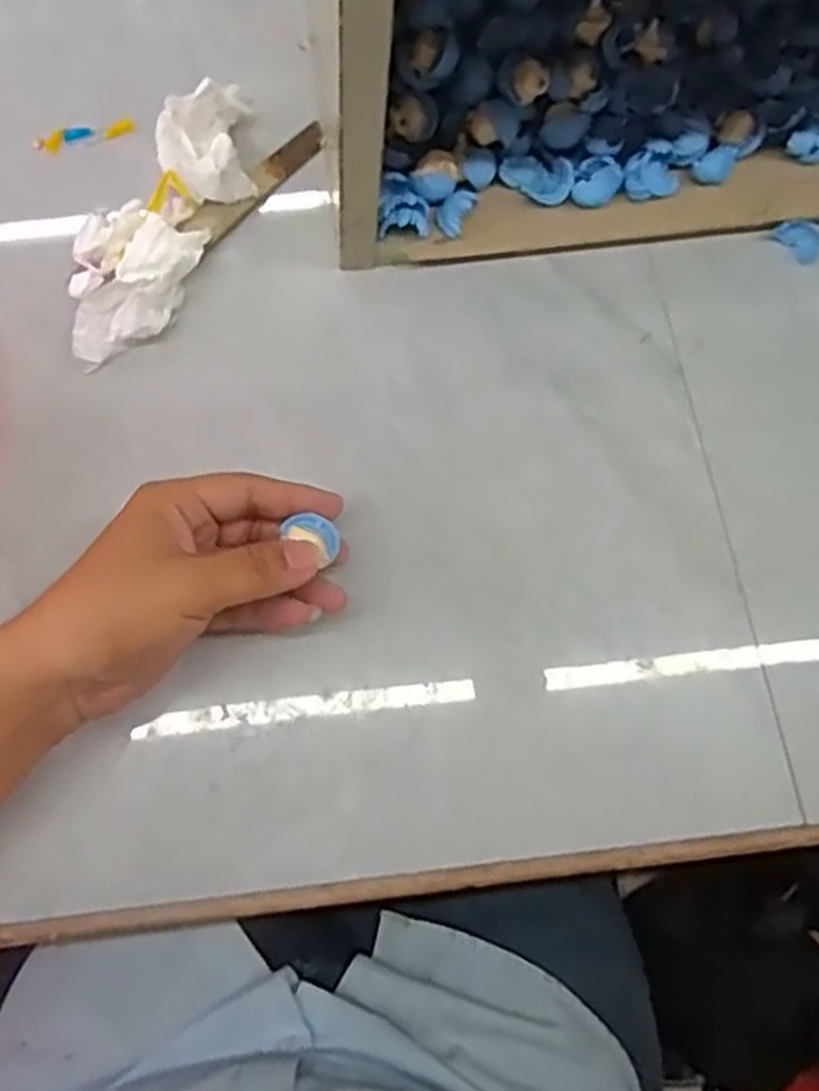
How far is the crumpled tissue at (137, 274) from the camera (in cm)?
49.0
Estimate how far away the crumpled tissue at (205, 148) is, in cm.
51.3
